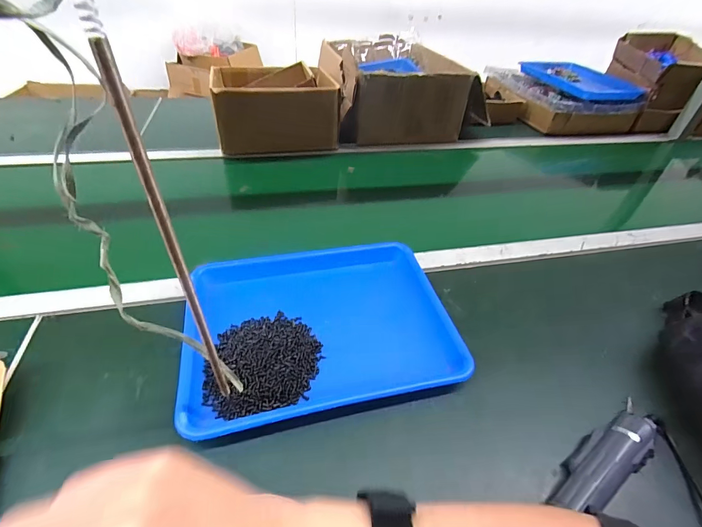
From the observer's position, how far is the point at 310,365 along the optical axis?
43.2cm

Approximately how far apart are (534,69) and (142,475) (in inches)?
58.96

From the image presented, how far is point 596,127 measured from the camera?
105.2 centimetres

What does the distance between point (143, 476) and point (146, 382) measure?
32.3cm

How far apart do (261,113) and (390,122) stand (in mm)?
317

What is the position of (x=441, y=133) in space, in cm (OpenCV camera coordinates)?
(23.6, -33.9, 92.9)

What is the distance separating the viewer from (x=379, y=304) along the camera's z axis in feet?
1.773

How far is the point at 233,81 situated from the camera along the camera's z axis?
919 millimetres

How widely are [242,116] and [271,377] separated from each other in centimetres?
60.9

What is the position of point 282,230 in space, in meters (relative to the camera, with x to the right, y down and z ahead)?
(-0.217, -0.105, 1.126)

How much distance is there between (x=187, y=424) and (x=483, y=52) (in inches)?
87.94

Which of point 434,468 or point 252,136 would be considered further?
point 252,136

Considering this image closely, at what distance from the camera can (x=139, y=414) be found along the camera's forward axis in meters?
0.381

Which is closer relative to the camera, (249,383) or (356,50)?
(249,383)

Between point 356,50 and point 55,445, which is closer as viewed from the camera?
point 55,445

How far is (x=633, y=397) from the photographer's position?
0.428 meters

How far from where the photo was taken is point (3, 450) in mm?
339

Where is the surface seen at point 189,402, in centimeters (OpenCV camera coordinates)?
(-17.2, 14.7, 37.8)

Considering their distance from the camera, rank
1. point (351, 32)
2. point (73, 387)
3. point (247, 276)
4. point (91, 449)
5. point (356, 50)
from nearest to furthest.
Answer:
point (91, 449)
point (73, 387)
point (247, 276)
point (356, 50)
point (351, 32)

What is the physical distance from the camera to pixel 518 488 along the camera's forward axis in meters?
0.357

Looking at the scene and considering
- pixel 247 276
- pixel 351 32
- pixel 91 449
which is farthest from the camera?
pixel 351 32

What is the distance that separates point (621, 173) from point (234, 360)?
143.8cm

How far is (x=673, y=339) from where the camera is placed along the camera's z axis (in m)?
0.455
